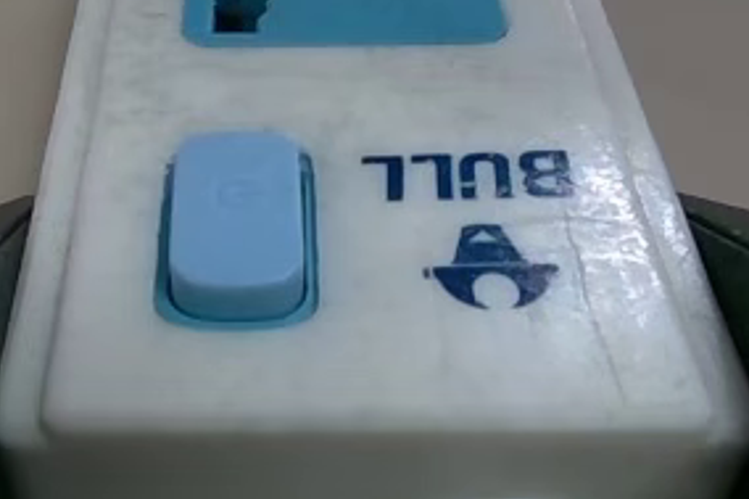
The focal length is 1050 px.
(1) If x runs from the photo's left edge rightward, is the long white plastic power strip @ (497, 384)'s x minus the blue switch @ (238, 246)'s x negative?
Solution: No.
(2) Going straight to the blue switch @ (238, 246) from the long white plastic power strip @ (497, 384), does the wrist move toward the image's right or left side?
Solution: Left.
